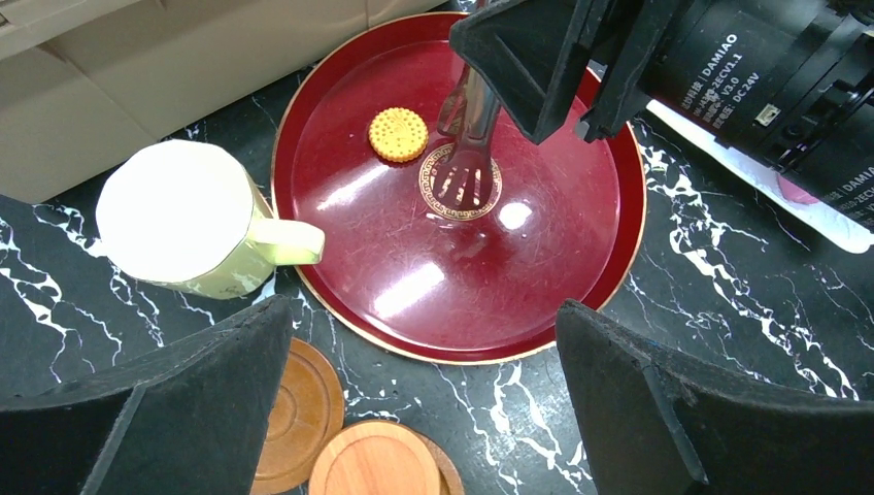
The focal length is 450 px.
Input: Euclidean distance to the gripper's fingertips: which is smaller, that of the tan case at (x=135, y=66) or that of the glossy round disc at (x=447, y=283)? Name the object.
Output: The glossy round disc.
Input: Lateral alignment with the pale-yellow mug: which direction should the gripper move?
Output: Left.
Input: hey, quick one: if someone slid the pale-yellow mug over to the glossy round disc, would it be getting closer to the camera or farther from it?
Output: Farther.
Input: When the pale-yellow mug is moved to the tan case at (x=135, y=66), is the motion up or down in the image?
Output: Up.
